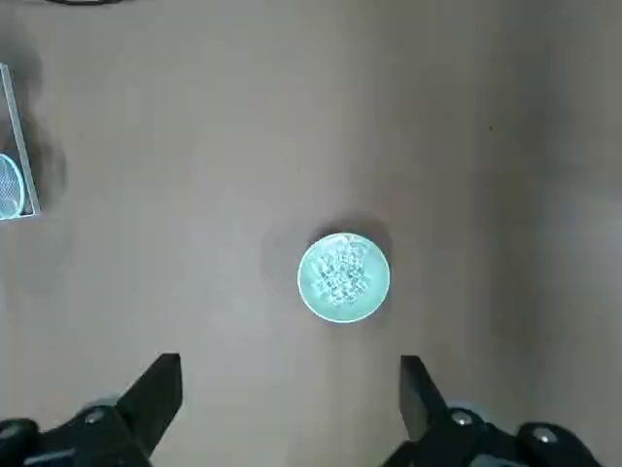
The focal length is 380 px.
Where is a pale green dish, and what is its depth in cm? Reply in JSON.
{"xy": [344, 274], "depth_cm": 59.4}
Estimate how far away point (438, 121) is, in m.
0.574
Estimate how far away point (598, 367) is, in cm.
61.2
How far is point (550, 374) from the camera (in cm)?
61.3
